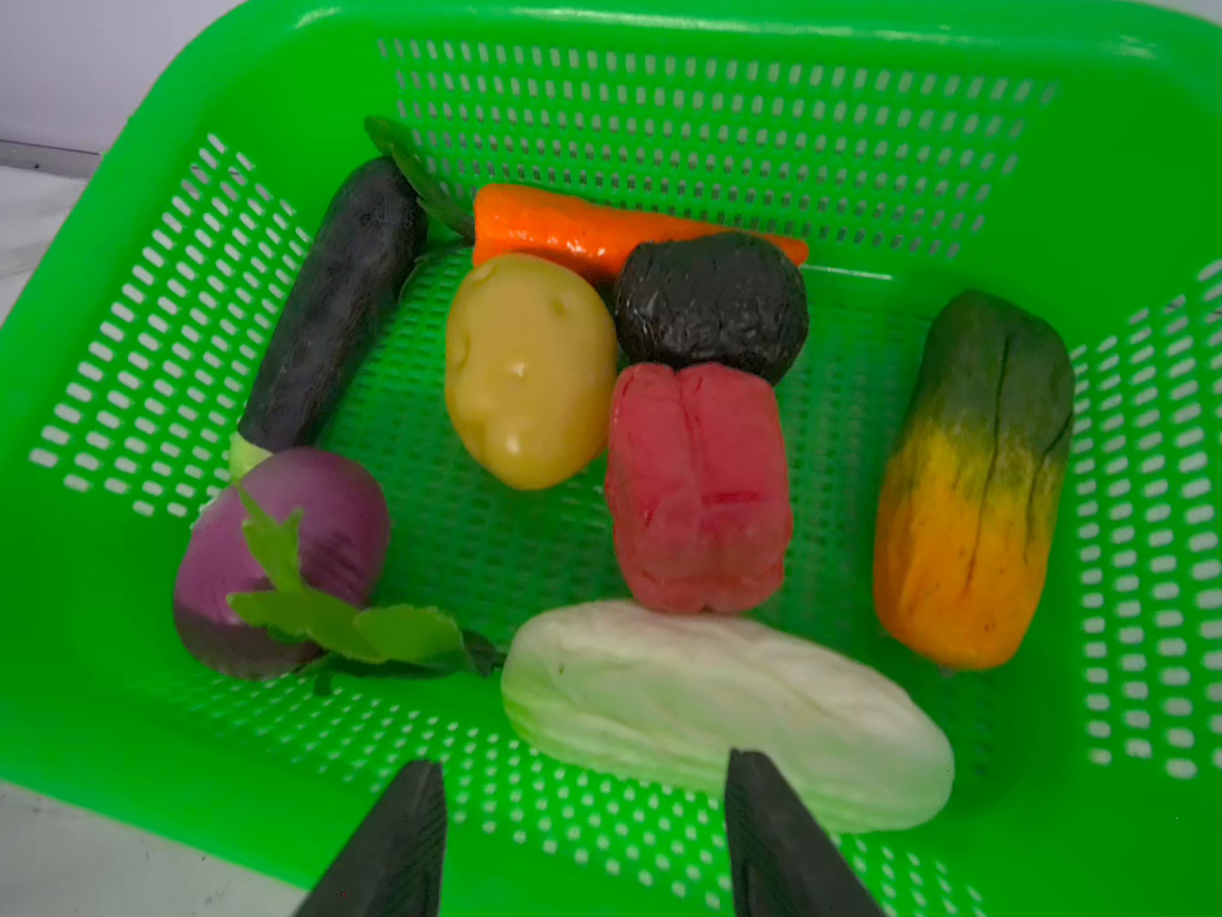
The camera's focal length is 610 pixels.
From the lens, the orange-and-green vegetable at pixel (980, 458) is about 7.4 inches away.
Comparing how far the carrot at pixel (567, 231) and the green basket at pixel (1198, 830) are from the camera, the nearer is the green basket.
